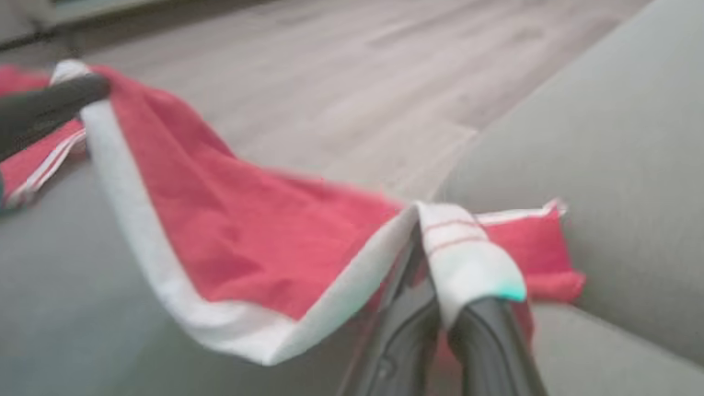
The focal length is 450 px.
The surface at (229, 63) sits 1.74 m from the camera.
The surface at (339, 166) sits 1.13 m from the camera.
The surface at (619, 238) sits 0.36 m from the camera.
